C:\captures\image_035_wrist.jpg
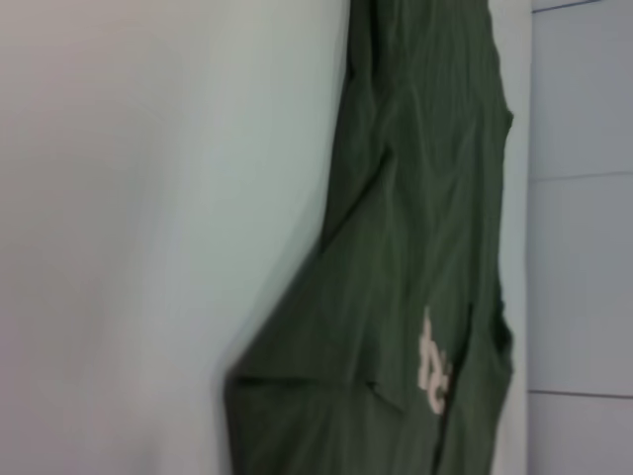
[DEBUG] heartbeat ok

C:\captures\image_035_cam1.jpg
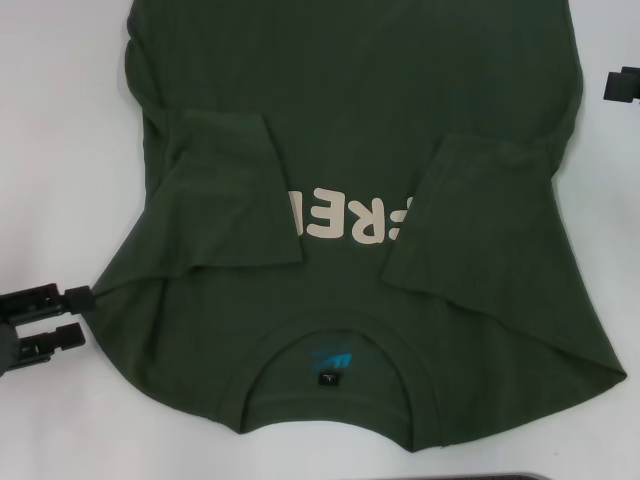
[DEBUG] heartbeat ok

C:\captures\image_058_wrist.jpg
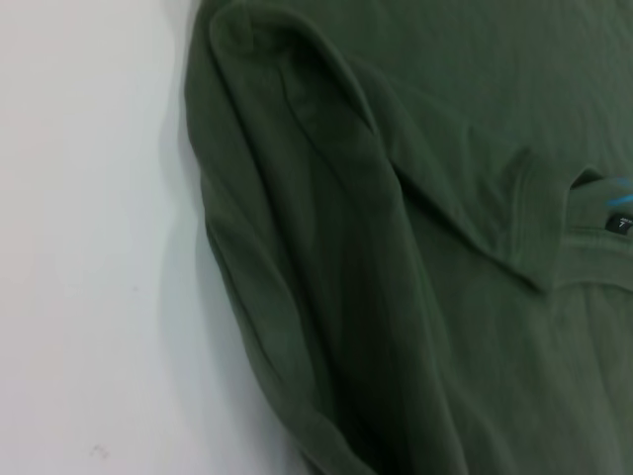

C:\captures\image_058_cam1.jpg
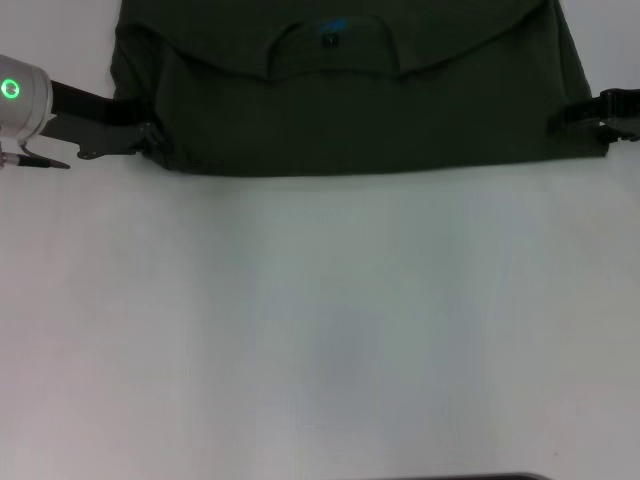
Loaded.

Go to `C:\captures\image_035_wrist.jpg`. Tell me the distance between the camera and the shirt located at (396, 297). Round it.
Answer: Somewhere near 35 centimeters.
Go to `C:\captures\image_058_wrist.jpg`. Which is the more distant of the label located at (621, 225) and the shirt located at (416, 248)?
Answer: The label is farther.
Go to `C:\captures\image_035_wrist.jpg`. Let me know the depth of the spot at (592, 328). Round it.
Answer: Maybe 95 centimeters.
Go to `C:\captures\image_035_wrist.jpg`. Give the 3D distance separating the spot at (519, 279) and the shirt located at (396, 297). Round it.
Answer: ~64 centimeters
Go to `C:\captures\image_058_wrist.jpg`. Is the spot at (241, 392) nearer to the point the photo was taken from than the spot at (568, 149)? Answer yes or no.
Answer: Yes
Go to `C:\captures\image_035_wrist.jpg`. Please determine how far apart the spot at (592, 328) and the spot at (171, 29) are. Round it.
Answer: That's roughly 92 centimeters.
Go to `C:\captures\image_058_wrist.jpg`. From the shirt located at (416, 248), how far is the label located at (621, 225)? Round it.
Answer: Looks like 17 centimeters.
